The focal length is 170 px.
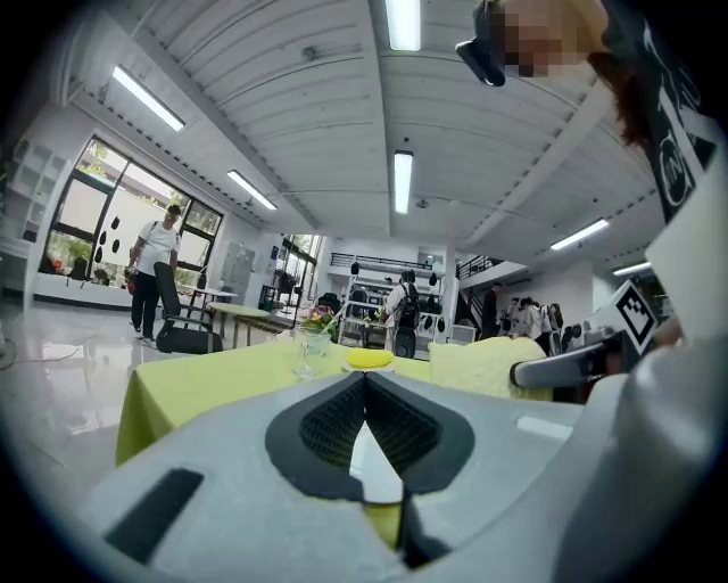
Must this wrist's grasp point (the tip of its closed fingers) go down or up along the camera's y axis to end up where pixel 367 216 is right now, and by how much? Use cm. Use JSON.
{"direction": "up", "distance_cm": 158.2}

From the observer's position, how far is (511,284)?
13.551 feet

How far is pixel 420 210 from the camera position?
2.96m

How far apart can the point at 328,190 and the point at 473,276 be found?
15.539 ft

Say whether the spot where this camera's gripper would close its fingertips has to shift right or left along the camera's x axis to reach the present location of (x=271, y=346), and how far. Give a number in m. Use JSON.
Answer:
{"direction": "left", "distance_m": 0.288}

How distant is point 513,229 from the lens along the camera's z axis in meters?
2.61

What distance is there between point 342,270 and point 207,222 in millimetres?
3579

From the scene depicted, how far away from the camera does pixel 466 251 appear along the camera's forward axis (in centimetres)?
361.6

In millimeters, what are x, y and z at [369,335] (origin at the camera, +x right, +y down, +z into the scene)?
(117, 860, 3005)

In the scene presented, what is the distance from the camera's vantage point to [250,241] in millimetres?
3972

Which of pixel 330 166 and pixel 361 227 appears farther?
pixel 361 227

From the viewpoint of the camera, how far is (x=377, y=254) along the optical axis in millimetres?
4579

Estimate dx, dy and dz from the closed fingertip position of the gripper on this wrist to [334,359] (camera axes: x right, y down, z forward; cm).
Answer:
(-8.9, 15.9, 37.1)

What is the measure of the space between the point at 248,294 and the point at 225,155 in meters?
3.25

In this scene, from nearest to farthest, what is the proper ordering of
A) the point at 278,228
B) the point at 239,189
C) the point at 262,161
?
1. the point at 262,161
2. the point at 239,189
3. the point at 278,228

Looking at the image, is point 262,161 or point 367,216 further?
point 367,216

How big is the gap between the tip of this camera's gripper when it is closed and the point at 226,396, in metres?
0.25

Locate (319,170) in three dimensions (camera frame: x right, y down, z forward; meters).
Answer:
(-0.673, -1.816, 2.315)

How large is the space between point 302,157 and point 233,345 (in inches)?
100.29

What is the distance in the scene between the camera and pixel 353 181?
2.51 metres

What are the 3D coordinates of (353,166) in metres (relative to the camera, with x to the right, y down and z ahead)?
(-0.135, -1.744, 2.181)

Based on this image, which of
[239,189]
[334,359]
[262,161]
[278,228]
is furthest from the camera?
[278,228]

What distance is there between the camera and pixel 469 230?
3224 mm

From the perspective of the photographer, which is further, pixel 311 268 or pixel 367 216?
pixel 311 268

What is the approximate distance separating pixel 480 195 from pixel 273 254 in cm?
491.3

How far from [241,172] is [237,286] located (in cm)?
258.2

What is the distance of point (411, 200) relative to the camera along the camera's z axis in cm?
275.6
